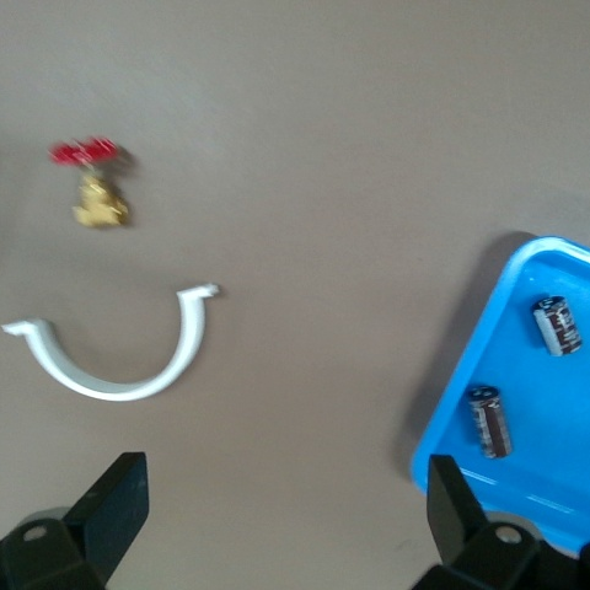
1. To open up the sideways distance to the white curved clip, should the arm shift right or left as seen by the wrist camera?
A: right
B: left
A: right
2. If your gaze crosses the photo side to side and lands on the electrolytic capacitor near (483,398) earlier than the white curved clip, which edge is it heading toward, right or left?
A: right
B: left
B: left
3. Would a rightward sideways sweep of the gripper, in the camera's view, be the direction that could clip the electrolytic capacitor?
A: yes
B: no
A: yes
